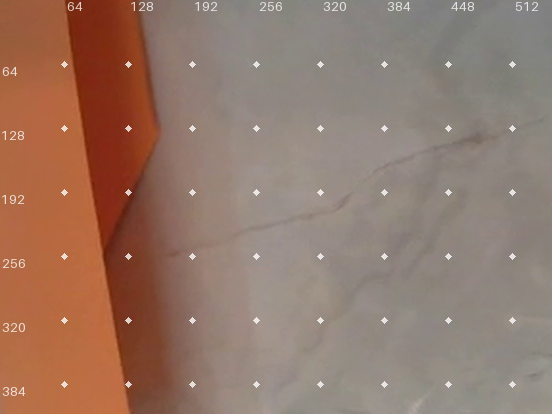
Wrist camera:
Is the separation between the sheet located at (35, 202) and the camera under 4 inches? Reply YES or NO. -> NO
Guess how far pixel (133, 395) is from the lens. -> roughly 9.2 inches
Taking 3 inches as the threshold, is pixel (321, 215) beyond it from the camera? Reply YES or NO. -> YES
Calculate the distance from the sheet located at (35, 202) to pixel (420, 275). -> roughly 4.5 inches
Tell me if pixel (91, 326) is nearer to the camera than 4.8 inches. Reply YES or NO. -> NO
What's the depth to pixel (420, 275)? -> roughly 6.4 inches
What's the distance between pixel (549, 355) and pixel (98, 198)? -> roughly 5.4 inches
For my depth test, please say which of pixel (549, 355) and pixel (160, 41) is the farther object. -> pixel (160, 41)
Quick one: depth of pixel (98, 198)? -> roughly 8.9 inches
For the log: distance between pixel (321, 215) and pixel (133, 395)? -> roughly 3.8 inches
